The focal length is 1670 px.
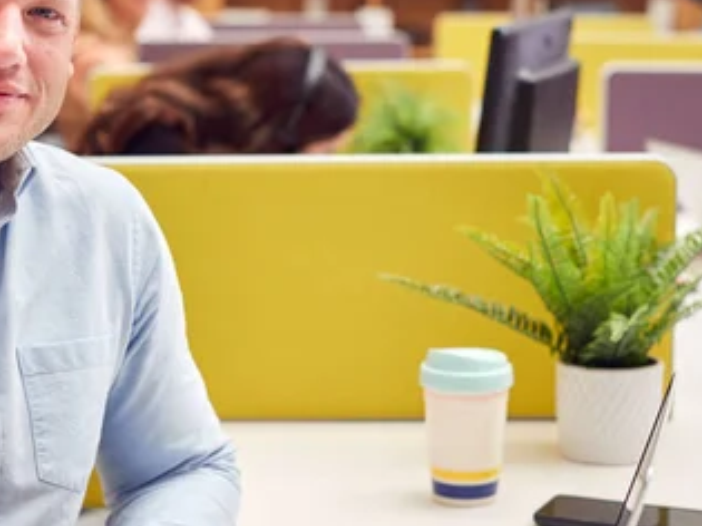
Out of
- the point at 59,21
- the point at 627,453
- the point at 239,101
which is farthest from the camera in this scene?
the point at 239,101

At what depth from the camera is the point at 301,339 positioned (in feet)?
6.20

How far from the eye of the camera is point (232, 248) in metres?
1.88

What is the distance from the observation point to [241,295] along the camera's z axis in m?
1.88

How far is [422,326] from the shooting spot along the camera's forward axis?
1875mm

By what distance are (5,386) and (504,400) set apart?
56cm

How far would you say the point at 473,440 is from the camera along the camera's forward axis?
1591 millimetres

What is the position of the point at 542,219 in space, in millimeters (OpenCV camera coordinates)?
(197, -45, 1732)

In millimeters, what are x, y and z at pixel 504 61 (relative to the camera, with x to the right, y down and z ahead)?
(213, -280, 2328)

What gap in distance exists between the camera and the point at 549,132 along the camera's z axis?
248 centimetres

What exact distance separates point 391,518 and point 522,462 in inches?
8.8

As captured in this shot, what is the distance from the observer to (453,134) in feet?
9.11

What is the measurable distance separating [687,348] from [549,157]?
0.46m

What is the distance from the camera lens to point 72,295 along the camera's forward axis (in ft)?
4.31

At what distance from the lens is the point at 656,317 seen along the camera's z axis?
1.74 meters

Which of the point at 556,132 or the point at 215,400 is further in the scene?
the point at 556,132

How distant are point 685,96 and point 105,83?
1.11 meters

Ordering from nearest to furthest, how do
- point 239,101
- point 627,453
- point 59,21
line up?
point 59,21, point 627,453, point 239,101

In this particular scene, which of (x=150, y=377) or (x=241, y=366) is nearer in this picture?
(x=150, y=377)

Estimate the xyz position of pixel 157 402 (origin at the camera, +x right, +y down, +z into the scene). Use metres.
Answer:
(-0.17, 0.12, 1.42)

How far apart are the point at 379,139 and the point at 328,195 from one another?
77 cm

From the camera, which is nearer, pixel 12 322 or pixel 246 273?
pixel 12 322

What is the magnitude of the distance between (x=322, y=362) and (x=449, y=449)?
13.0 inches
